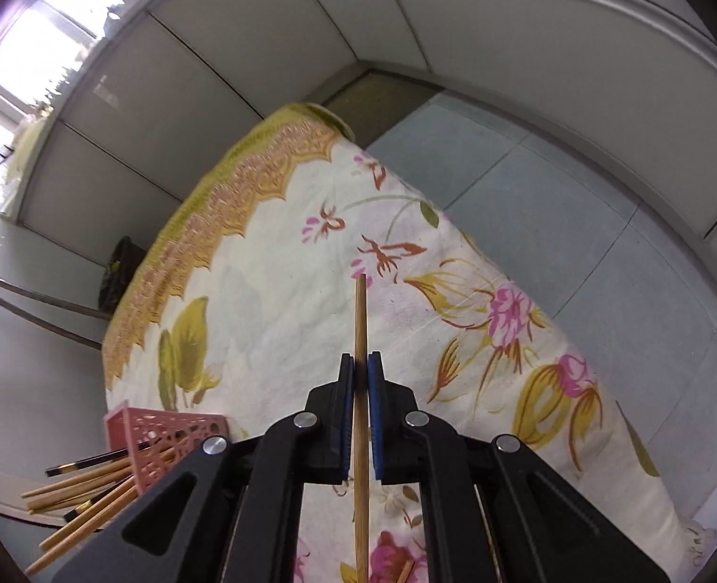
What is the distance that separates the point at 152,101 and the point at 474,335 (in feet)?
3.248

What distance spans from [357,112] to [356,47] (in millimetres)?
272

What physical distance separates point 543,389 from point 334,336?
0.141 meters

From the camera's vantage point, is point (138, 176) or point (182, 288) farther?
point (138, 176)

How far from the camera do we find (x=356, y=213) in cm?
23.1

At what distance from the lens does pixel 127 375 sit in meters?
0.341

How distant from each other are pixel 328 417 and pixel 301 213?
219mm

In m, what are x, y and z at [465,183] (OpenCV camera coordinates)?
(0.225, -0.227, 0.554)

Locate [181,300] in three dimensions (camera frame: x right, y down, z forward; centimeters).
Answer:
(-22.3, 1.1, 31.9)

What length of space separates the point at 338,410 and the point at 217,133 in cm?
99.7

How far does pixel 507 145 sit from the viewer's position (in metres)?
0.533

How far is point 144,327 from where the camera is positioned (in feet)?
1.141

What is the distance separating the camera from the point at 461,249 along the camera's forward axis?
18.3cm

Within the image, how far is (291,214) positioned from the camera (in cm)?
26.8

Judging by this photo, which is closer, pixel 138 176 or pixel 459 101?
pixel 459 101

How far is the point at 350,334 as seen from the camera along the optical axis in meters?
0.199

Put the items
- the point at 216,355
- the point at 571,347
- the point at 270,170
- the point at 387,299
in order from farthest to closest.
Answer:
the point at 270,170 → the point at 216,355 → the point at 387,299 → the point at 571,347

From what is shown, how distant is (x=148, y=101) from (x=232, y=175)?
25.21 inches

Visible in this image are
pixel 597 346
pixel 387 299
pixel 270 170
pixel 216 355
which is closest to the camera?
pixel 387 299

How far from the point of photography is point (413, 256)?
196 mm

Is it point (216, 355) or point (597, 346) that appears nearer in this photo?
point (216, 355)

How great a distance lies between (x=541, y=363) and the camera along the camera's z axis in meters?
0.134

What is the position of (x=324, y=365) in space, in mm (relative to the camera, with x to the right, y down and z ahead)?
(-24, 53, 201)
